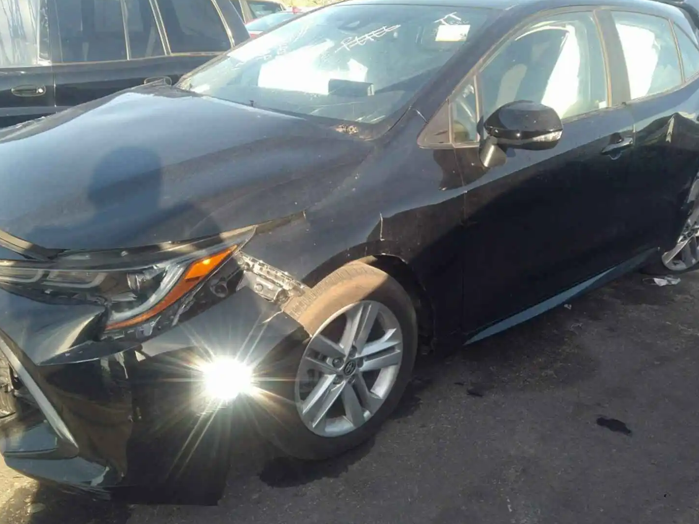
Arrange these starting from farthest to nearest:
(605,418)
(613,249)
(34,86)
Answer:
(34,86) → (613,249) → (605,418)

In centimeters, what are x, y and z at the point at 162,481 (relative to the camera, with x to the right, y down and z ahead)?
(-59, 69, 206)

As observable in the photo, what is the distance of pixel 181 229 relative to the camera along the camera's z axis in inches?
78.0

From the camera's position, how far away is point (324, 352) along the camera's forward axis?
237 cm

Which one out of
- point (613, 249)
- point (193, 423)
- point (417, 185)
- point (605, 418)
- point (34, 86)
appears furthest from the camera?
point (34, 86)

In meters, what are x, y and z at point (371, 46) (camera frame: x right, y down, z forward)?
(0.10, -0.99, 3.04)

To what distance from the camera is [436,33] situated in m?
2.95

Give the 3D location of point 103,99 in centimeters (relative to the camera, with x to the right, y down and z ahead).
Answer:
(-117, -77, 312)

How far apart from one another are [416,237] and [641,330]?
1.96m

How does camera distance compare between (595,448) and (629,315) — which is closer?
(595,448)

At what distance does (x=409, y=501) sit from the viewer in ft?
7.91

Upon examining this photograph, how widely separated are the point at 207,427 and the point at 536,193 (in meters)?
1.75

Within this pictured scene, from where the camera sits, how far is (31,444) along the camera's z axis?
2014mm

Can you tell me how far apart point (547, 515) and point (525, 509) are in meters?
0.08

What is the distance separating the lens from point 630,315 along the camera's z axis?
3.97 metres

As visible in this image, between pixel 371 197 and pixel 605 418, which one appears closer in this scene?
pixel 371 197

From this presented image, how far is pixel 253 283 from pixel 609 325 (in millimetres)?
2521

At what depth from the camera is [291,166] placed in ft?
7.57

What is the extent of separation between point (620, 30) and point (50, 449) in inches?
129

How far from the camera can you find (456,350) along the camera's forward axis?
2.94 m

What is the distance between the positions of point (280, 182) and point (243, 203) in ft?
0.57

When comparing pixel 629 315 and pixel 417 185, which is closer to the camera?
pixel 417 185

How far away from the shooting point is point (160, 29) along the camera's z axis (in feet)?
17.5
